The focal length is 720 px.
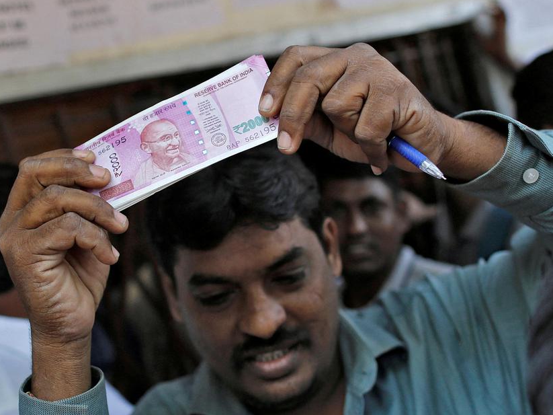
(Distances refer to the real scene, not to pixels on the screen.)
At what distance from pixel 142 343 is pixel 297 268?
1.11 m

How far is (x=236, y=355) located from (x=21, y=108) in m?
1.29

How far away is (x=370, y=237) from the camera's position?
2.74 m

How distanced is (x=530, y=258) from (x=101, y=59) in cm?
159

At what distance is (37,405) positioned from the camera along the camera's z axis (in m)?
1.36

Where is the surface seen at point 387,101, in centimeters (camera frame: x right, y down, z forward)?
(20, -19, 129)

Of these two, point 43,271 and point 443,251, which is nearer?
point 43,271

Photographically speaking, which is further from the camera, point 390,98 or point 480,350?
point 480,350

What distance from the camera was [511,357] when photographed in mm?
1700

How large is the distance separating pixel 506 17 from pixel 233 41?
126cm

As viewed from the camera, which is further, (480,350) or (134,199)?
(480,350)

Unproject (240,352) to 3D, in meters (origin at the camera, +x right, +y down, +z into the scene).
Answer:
(-0.09, 0.35, 1.75)

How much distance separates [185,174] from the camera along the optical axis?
127cm

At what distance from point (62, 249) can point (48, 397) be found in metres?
0.30

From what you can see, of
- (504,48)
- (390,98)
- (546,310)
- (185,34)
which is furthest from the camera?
(504,48)

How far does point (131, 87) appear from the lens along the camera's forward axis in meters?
2.64

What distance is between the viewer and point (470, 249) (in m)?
3.02

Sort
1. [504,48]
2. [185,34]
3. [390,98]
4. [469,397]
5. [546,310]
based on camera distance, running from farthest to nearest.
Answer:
[504,48], [185,34], [469,397], [390,98], [546,310]

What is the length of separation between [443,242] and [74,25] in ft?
6.15

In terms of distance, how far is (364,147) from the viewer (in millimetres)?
1329

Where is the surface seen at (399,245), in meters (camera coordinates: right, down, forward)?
(0.48, 0.15, 2.83)

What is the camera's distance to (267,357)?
5.73ft

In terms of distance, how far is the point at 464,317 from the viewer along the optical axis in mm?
1810
